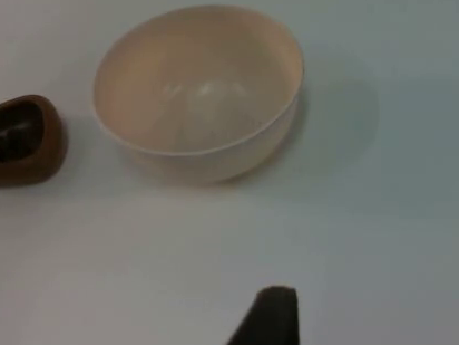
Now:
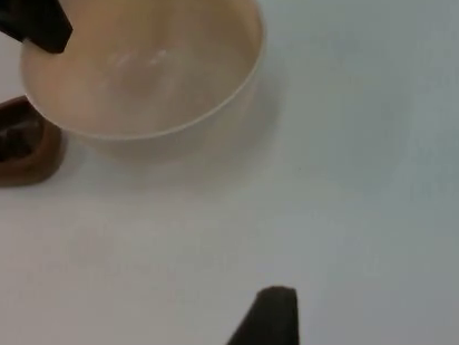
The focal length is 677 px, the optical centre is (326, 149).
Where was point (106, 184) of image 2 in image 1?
[107, 185]
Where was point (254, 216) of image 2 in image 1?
[256, 216]
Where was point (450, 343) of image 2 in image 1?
[452, 344]
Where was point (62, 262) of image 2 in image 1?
[64, 263]
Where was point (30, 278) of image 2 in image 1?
[32, 279]
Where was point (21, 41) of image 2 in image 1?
moved
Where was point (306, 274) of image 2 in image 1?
[308, 275]
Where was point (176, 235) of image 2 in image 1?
[178, 235]
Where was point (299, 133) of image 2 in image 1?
[300, 134]
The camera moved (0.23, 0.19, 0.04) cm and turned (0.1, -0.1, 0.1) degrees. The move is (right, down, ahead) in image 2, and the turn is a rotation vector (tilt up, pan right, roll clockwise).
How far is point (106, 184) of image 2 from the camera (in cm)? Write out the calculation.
Same point in image 1: (107, 185)
Lens distortion: small
With the camera's turn undone = (107, 185) rotated by (-0.1, 0.1, -0.1) degrees = (108, 187)
Parallax in y = 187 - 184 = 3 px, too small to triangulate
Estimated depth ≈ 49.4 cm
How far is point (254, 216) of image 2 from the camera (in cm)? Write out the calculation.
Same point in image 1: (256, 216)
Lens distortion: small
With the camera's turn undone = (256, 216) rotated by (-0.1, 0.1, -0.1) degrees = (257, 217)
Parallax in x = 257 - 254 = 3 px, too small to triangulate
Estimated depth ≈ 46.7 cm
